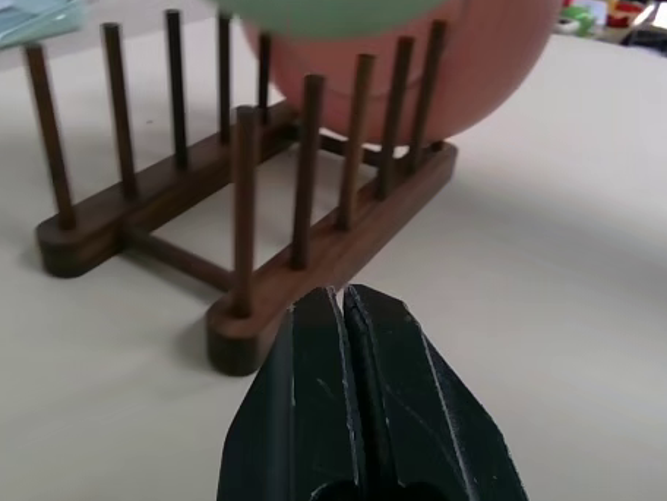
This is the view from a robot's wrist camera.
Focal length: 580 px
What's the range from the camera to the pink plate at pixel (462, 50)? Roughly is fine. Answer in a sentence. Relative to the camera, the pink plate at pixel (462, 50) sits at a depth of 282 millimeters.
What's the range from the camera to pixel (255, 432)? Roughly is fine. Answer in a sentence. The camera sees pixel (255, 432) at a depth of 65 millimeters.
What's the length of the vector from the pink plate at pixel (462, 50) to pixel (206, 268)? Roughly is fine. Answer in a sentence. The distance of the pink plate at pixel (462, 50) from pixel (206, 268) is about 160 millimeters.
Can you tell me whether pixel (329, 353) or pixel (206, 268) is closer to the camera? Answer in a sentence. Of pixel (329, 353) and pixel (206, 268), the shallower in depth is pixel (329, 353).
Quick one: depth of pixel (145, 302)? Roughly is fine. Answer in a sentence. Pixel (145, 302) sits 234 millimeters from the camera.
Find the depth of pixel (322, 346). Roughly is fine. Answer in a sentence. The camera's distance to pixel (322, 346) comes out to 76 millimeters.
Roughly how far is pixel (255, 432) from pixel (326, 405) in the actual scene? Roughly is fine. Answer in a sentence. Measured in 3D, the distance from pixel (255, 432) to pixel (326, 405) is 9 millimeters.
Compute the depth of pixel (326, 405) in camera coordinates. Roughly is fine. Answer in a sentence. Pixel (326, 405) sits 66 millimeters from the camera.
